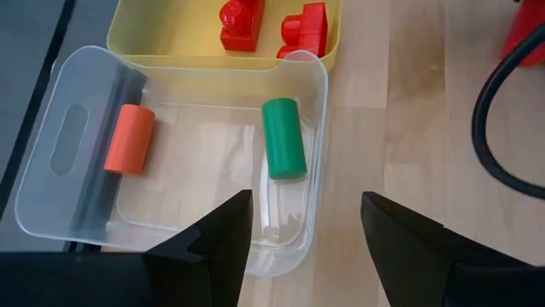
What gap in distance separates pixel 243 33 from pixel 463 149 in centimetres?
21.7

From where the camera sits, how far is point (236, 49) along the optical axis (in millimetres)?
275

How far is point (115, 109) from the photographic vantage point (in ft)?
0.84

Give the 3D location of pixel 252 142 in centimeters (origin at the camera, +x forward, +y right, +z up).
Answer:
(25.2, -2.1, 1.2)

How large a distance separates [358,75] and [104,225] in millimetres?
269

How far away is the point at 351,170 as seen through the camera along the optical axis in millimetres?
233

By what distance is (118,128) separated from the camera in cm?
24.0

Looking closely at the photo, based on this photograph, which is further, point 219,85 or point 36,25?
point 36,25

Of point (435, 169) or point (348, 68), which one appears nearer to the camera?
point (435, 169)

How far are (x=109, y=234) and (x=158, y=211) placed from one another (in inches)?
1.70

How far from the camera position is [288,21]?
0.812 feet

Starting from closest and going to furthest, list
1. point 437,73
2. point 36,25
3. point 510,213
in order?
point 510,213 < point 437,73 < point 36,25

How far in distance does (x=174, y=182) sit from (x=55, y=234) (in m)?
0.10

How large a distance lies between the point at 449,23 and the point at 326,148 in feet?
0.54

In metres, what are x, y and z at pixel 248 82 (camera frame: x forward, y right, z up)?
(0.227, -0.022, 0.061)

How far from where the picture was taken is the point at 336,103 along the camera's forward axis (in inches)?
9.83

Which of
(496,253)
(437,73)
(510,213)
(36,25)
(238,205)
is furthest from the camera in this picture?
(36,25)

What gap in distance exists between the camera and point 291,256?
0.732 feet

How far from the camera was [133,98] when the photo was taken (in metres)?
0.27

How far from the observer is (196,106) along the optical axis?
0.27 metres

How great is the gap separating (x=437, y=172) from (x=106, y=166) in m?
0.28

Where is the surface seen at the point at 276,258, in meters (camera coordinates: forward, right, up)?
(0.224, 0.001, -0.083)
